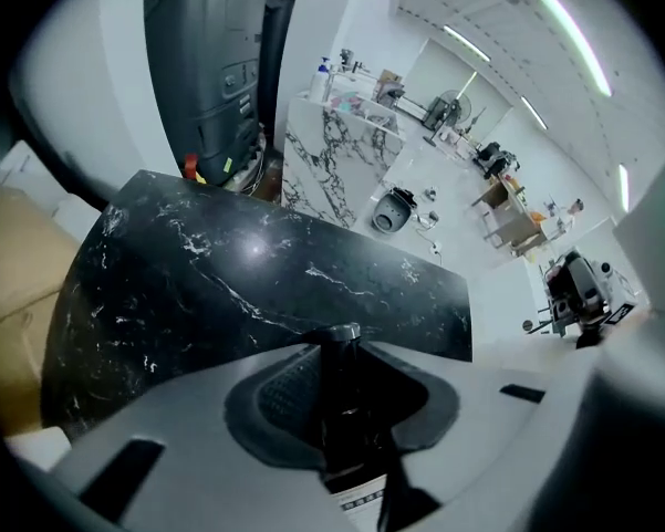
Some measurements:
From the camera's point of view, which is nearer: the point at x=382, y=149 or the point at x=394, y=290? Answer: the point at x=394, y=290
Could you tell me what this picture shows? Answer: A wide-angle view from a gripper over a dark marble-patterned surface, with a bright white room full of equipment and furniture beyond it.
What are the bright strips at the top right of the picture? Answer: Ceiling lights
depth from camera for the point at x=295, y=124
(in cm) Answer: roughly 52.7 cm
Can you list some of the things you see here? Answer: Marble counters, a fan, ceiling lights, a desk, cardboard boxes
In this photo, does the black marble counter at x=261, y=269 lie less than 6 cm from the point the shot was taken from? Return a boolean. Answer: false
